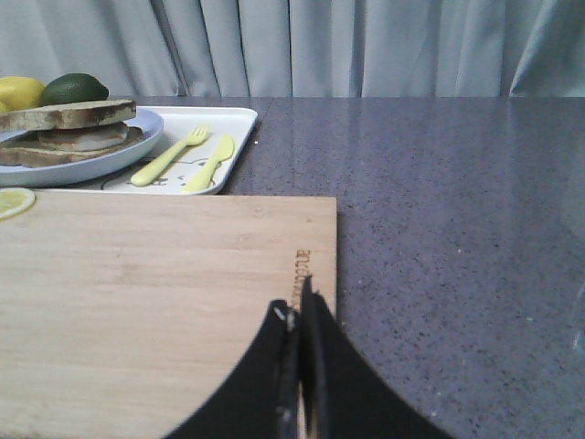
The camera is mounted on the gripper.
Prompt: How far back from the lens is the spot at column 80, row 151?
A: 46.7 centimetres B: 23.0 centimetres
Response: A

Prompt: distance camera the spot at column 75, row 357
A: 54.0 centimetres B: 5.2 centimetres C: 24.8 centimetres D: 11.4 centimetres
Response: C

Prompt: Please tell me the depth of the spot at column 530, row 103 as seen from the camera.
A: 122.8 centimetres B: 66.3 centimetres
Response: B

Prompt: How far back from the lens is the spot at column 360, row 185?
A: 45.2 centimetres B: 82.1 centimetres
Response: A

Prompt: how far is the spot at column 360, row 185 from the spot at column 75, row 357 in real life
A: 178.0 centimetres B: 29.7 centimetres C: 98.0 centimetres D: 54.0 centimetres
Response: B

